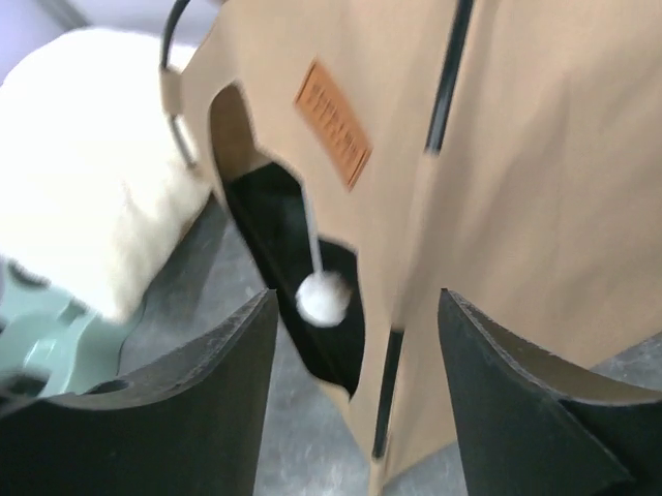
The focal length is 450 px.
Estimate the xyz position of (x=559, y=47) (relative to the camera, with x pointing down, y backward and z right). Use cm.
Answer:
(-8.4, -17.9, 9.5)

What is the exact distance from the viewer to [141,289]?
1.553ft

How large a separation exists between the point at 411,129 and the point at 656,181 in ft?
0.485

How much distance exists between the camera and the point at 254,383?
121 mm

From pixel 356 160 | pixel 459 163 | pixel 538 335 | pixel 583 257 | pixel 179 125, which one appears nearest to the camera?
pixel 459 163

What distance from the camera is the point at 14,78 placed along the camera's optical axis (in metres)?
0.594

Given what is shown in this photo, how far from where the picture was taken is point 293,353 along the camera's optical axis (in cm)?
49.4

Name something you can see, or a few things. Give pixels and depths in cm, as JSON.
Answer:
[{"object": "tent", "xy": [600, 186], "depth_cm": 22.4}]

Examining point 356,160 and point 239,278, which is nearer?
point 356,160

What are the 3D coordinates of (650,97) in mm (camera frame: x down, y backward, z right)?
(-69, -193, 147)

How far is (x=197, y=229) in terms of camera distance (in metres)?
0.585

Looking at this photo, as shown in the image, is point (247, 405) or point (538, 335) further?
point (538, 335)

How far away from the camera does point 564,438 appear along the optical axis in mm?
57

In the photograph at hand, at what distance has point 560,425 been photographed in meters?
0.058

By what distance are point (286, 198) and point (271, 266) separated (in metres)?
0.086

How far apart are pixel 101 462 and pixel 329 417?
429mm

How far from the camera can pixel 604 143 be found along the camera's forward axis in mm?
205

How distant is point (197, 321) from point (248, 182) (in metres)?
0.182
